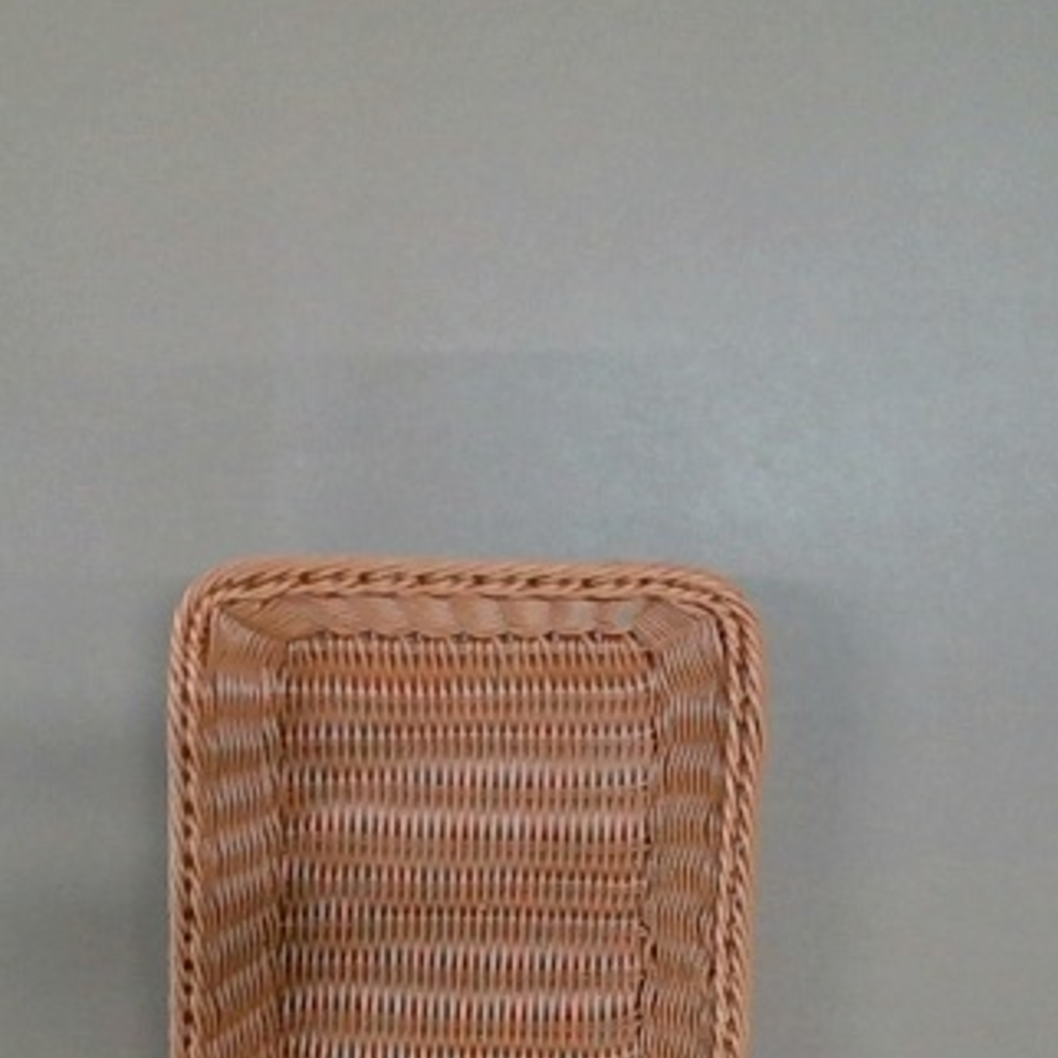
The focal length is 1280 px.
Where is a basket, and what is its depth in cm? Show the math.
Pixel: (468, 777)
Edge pixels: (175, 952), (747, 952)
Size in the image = 747 - 175 = 572 px
Actual size ~ 24.2 cm
Distance from the camera = focal length * actual size / size in the image = 1280 * 24.2 / 572 = 54.2 cm
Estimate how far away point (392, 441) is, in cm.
57.3
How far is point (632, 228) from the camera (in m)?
0.563
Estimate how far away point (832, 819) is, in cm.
58.6
